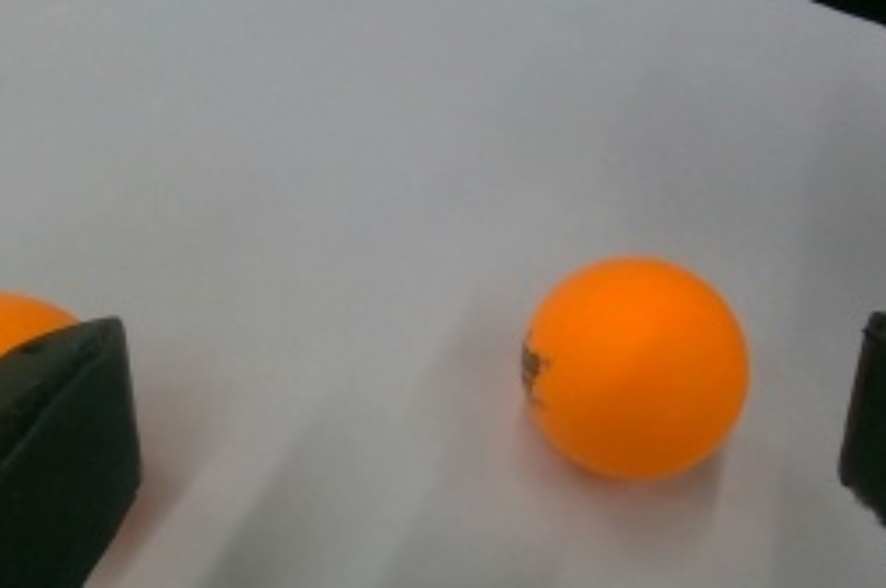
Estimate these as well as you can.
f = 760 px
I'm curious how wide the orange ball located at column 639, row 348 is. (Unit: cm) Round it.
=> 4 cm.
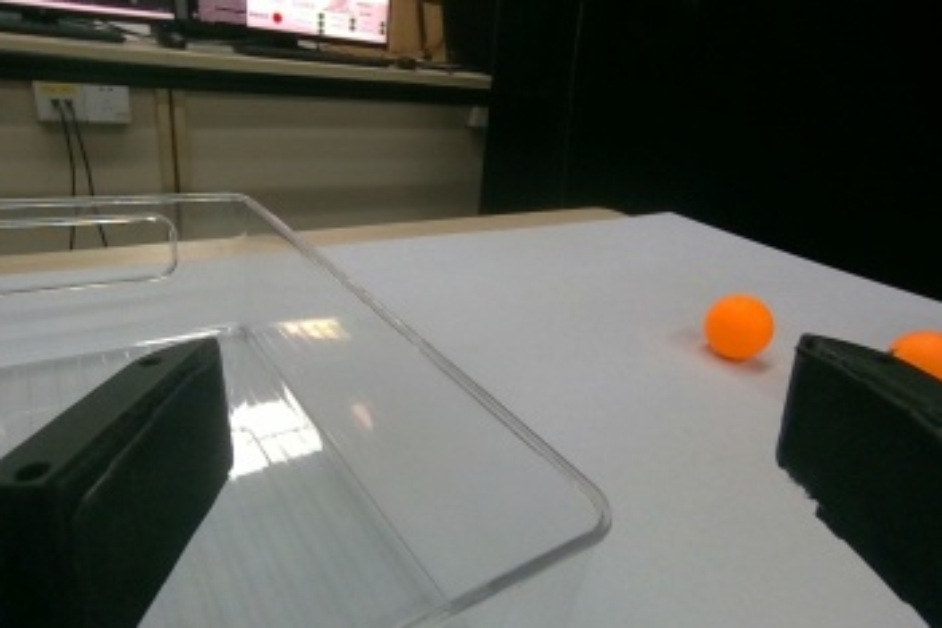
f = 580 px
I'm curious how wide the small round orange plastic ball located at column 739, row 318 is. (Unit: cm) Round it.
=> 4 cm.
